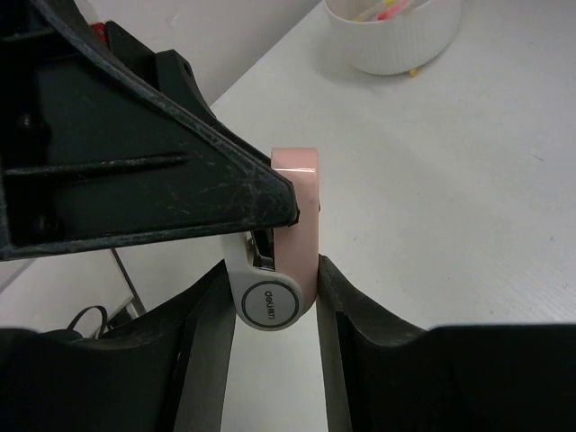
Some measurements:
(1) The surface at (406, 44) or the surface at (341, 103), which one's closer? Return JSON.
Solution: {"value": "surface at (406, 44)"}
(2) Give the depth of the surface at (509, 257) relative to the camera. Report lengths in centimetres. Roughly is fine. Return JSON.
Solution: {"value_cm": 31}
(3) Could you estimate how far the surface at (257, 58) is from the camera in centimetres? Roughly is fine. Return JSON.
Solution: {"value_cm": 59}
(4) Give me the depth of the surface at (355, 161). Report lengths in centimetres. Roughly is fine. Return JSON.
Solution: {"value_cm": 41}
